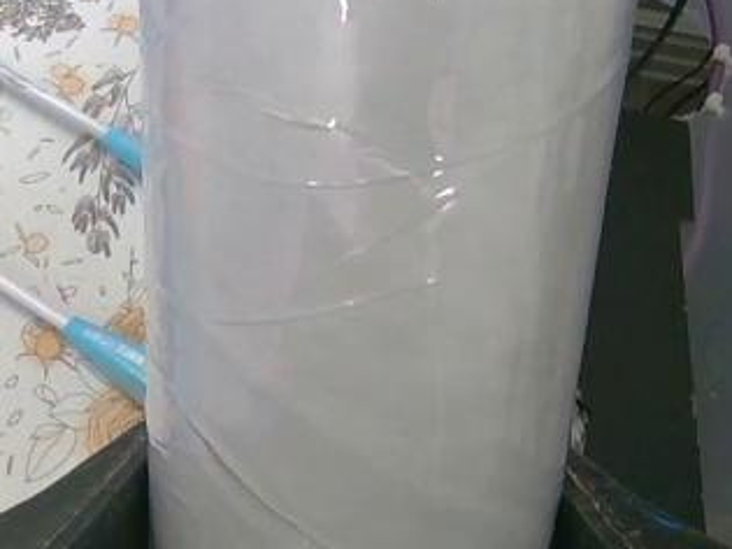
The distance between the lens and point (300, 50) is 86 millimeters.
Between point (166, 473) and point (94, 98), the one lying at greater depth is point (94, 98).
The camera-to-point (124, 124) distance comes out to 429 millimeters.
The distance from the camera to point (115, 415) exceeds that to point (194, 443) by 252 millimeters.
